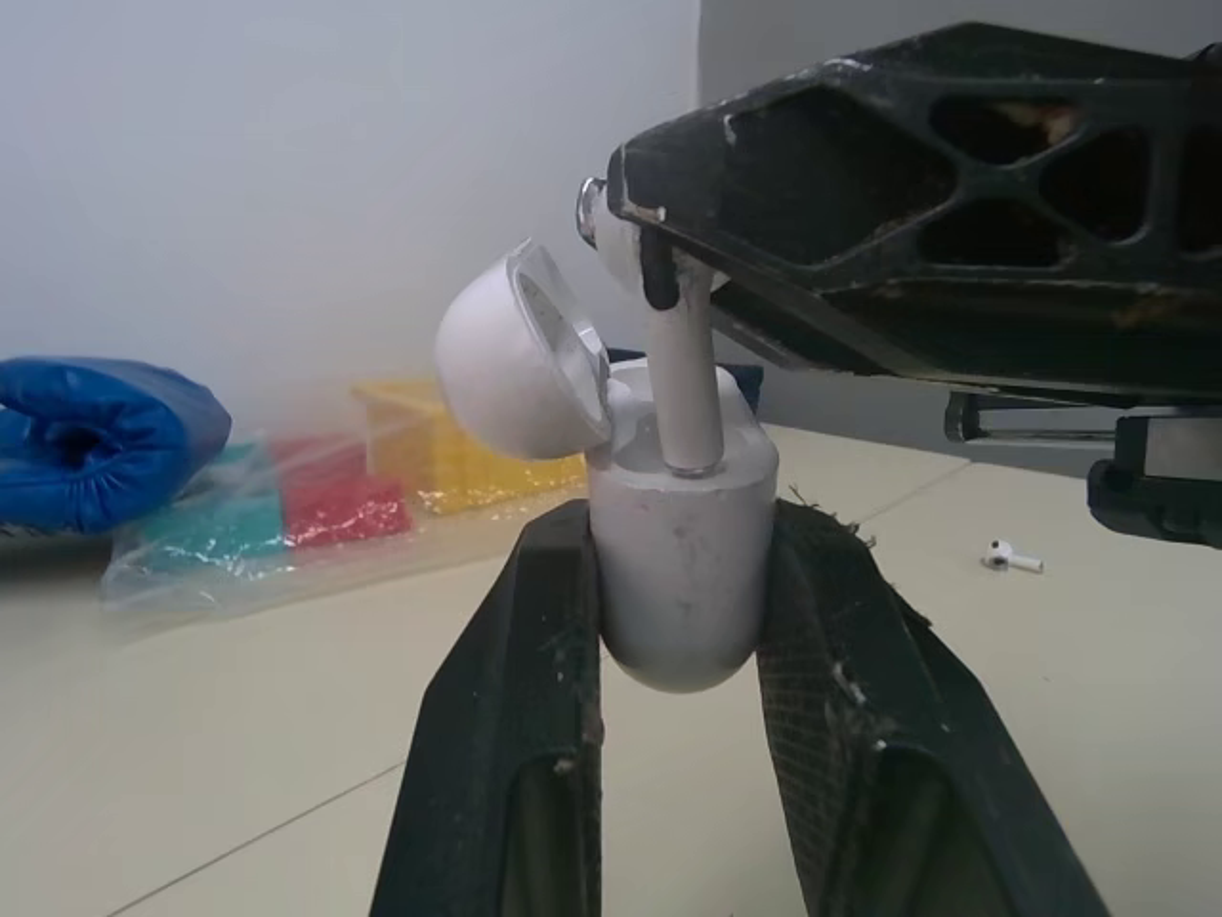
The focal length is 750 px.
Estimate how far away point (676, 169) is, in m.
0.06
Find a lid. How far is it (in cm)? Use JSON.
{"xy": [506, 354], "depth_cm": 6.8}
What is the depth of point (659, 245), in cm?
6.4
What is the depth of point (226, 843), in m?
0.20
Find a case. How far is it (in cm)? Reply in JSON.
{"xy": [684, 591], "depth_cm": 7.7}
